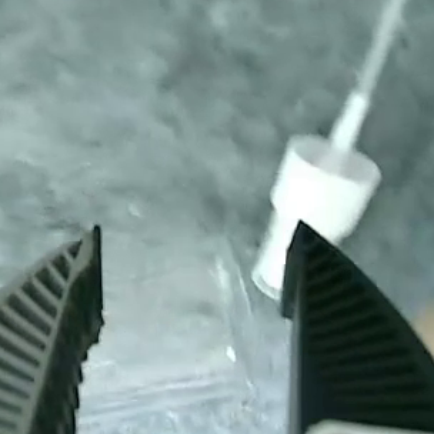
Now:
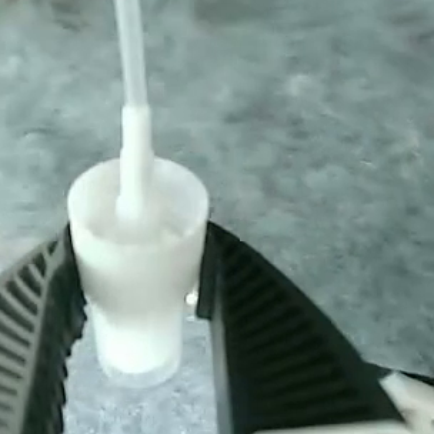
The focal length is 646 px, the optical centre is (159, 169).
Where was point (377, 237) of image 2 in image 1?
[404, 151]
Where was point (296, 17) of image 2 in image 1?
out of view
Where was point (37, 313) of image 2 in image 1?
on the gripper
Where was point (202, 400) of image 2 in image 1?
[278, 404]
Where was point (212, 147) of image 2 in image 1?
[160, 126]
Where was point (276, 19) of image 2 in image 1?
out of view
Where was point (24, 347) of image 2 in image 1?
on the gripper
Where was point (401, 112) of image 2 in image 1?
out of view
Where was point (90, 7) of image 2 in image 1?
out of view
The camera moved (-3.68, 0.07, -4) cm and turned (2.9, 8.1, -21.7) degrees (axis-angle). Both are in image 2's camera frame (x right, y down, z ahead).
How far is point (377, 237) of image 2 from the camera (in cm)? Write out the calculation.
Same point in image 1: (404, 151)
Lens distortion: small
Without the rotation = (404, 151) rotated by (-2.9, -8.1, 21.7) degrees = (291, 255)
Parallax in x = 291 - 377 = -86 px
Pixels from centre = 291 - 159 = 132 px
Depth = (focal length * move right - pixels from centre * move ahead) / parallax = (646 * (-3.68) - 132 * (-4)) / (-86) = (-2377.28 - (-528)) / (-86) = -1849.28 / (-86) = 21.5 cm
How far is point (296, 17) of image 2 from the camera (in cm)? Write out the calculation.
Same point in image 1: out of view, so can't triangulate
Depth by eye: about 18.7 cm
